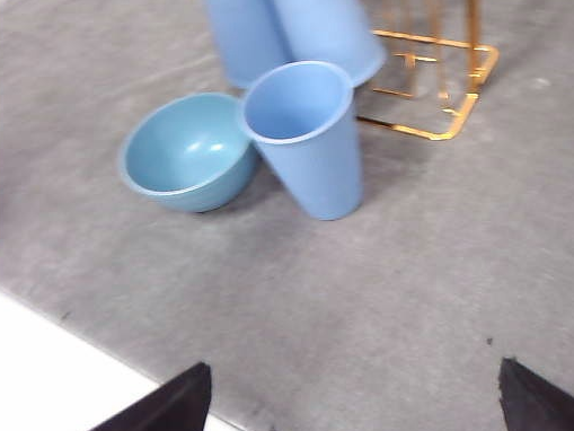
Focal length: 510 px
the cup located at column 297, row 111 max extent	0.118 metres
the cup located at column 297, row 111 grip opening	0.073 metres
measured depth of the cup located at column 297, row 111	0.395 metres
